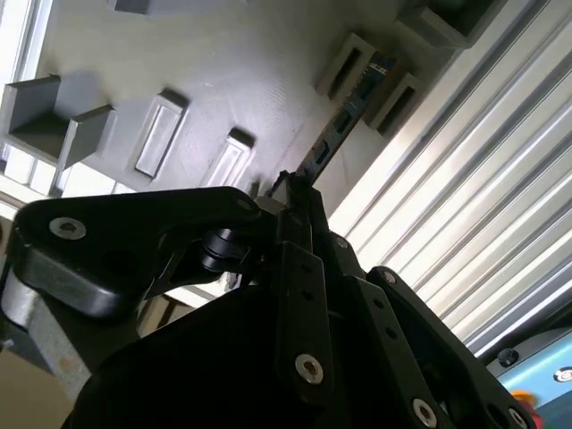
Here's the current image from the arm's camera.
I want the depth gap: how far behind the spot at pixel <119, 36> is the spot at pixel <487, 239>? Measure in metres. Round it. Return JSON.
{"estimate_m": 0.06}
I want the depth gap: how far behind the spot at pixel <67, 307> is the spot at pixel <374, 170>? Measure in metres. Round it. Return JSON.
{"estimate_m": 0.18}
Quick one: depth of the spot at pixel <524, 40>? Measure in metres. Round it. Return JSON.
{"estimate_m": 0.20}
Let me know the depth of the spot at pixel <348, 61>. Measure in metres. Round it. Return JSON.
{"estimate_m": 0.19}
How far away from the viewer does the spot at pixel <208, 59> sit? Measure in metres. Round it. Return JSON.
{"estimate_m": 0.21}
